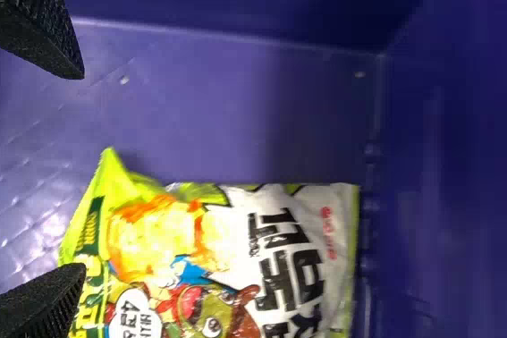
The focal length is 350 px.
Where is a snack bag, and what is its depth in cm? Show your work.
Position in the image: (225, 278)
Endpoints: (61, 248), (351, 289)
Span in pixels = sqrt((351 - 61)^2 + (289 - 248)^2) = 293 px
Physical span ≈ 23.1 cm
Distance = focal length * physical span / span in pixels = 350 * 23.1 / 293 = 27.6 cm
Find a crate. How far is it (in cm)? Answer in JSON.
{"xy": [299, 69], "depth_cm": 34.3}
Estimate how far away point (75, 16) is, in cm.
34.7
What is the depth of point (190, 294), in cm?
25.2
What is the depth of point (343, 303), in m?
0.28
